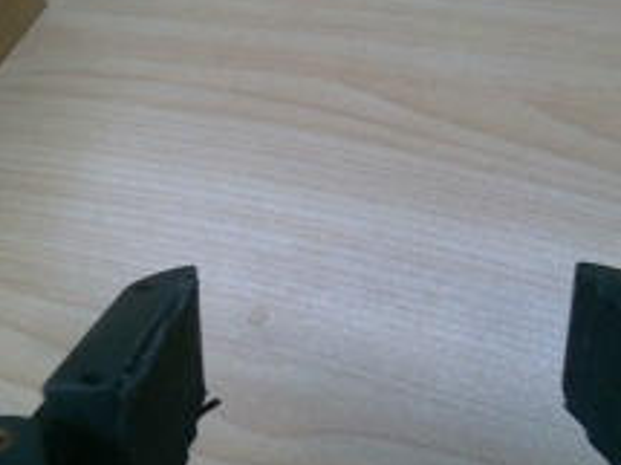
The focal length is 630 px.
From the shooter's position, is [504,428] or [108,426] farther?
[504,428]

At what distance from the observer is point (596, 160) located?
0.171 metres

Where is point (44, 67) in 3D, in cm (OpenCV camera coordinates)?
(-10.0, -6.2, 24.3)

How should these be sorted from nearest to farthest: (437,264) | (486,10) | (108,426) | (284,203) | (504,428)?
1. (108,426)
2. (504,428)
3. (437,264)
4. (284,203)
5. (486,10)

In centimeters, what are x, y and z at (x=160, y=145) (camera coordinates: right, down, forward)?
(-4.9, -2.8, 20.8)

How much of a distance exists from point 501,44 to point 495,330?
10.0cm

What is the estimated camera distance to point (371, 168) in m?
0.185

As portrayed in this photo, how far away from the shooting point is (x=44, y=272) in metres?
0.188

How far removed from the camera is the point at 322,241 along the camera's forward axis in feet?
0.573

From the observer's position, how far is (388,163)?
185 millimetres

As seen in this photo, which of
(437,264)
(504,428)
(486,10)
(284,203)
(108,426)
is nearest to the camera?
(108,426)

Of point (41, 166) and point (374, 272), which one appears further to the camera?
point (41, 166)

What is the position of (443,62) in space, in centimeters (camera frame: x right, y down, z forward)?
(4.3, -5.5, 20.3)

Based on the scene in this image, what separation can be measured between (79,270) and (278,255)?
60mm

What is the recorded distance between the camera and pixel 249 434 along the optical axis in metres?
0.148

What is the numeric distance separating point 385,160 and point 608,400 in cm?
11.2

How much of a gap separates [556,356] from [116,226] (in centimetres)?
13.0

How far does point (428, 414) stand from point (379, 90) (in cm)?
10.5

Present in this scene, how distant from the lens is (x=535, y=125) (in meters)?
0.182

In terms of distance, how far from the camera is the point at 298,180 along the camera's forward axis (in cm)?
18.8

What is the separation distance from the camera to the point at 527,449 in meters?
0.134

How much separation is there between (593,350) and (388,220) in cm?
9.0

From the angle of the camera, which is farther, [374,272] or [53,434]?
[374,272]
